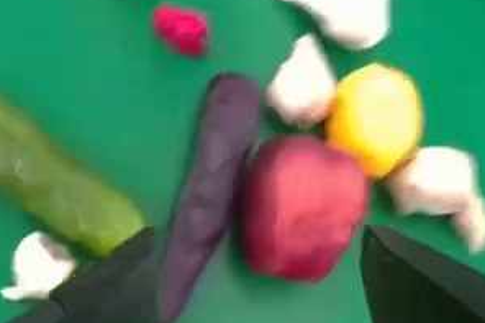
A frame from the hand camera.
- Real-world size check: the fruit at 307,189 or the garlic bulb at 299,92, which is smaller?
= garlic bulb
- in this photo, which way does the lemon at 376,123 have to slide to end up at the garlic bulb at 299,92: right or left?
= left
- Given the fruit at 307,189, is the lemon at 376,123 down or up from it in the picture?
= up
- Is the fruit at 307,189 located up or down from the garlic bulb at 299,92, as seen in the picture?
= down
